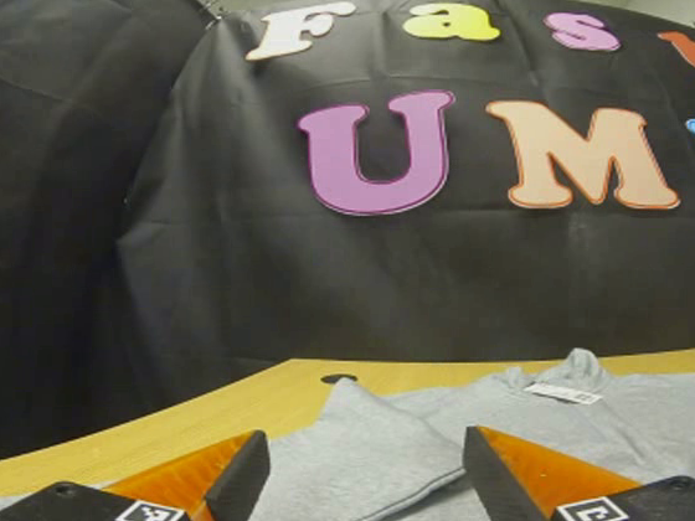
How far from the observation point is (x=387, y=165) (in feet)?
2.387

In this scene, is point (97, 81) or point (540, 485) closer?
point (540, 485)

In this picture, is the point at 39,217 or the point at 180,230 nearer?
the point at 39,217

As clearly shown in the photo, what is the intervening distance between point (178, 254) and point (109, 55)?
21.00 inches

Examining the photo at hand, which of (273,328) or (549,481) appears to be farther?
(273,328)

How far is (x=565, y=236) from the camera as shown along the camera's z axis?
2.080ft

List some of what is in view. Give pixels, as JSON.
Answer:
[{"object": "grey garment", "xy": [629, 433]}]

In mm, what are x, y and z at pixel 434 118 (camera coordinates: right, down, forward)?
(165, -316, 712)

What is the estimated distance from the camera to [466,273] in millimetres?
689

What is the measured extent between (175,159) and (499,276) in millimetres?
717

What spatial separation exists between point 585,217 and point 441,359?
39.9 centimetres

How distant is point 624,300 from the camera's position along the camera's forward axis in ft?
1.880

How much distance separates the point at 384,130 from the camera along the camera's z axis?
0.738 metres

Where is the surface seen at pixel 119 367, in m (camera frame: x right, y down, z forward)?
(-0.495, 0.250, 0.725)

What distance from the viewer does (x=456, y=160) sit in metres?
0.694

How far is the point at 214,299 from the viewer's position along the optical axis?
754mm

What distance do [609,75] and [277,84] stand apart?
746 millimetres

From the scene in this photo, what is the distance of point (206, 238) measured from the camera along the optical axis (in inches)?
30.43
